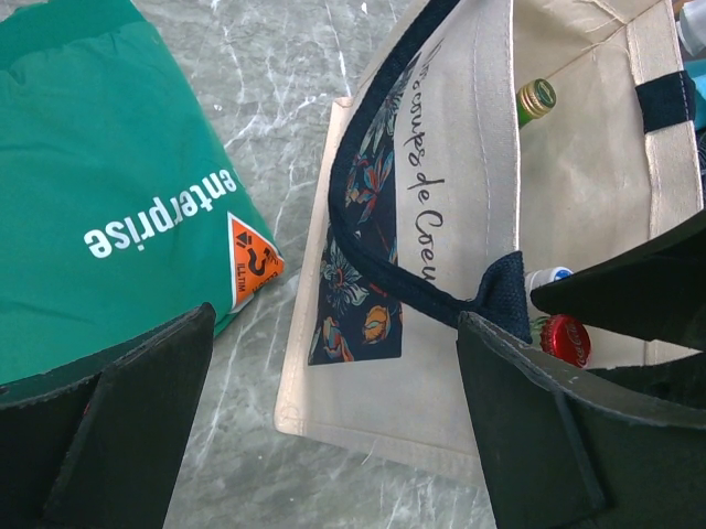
Between point x=295, y=365 and point x=425, y=169, the greater distance from the camera belongs to point x=295, y=365.
Between point x=269, y=359 and point x=185, y=171, the greater distance from the camera belongs to point x=269, y=359.
Between point x=17, y=251 and point x=442, y=281, the greater distance from the camera belongs to point x=17, y=251.
Point x=373, y=116 lies at roughly 292 mm from the camera.
